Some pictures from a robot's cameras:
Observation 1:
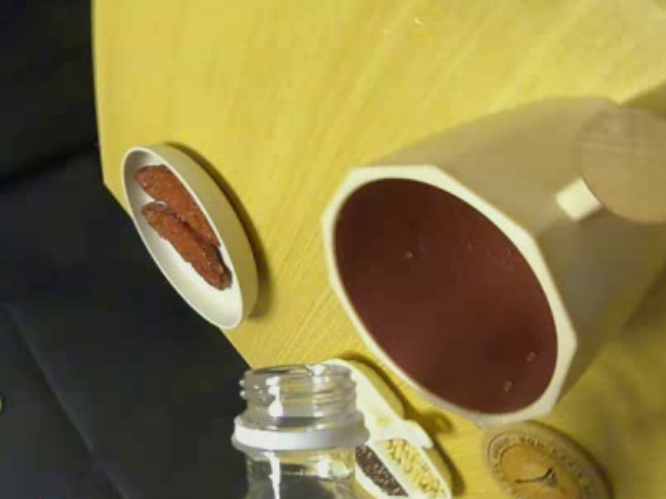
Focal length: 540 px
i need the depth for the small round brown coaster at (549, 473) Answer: Approximately 29 centimetres
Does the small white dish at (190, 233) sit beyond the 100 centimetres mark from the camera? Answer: Nope
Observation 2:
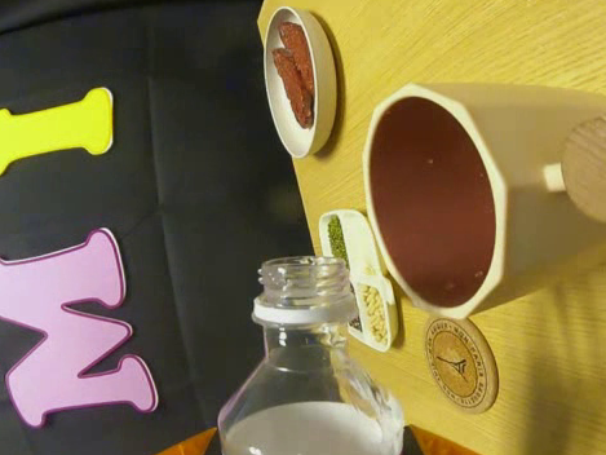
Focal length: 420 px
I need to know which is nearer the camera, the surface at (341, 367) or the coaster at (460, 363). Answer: The surface at (341, 367)
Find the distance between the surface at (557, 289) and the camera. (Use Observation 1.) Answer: Approximately 10 centimetres
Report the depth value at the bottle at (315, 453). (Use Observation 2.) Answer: Approximately 10 centimetres
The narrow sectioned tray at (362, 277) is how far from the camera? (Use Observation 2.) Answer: Approximately 44 centimetres
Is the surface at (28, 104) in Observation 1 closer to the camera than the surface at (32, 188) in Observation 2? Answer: Nope
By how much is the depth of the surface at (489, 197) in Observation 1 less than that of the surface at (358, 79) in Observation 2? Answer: 28 centimetres
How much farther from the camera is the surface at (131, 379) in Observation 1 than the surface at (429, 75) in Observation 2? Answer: 39 centimetres
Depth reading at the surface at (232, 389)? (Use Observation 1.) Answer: Approximately 69 centimetres
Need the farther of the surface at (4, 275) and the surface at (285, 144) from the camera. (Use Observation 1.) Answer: The surface at (4, 275)
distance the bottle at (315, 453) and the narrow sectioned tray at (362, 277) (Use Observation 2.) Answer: Approximately 35 centimetres
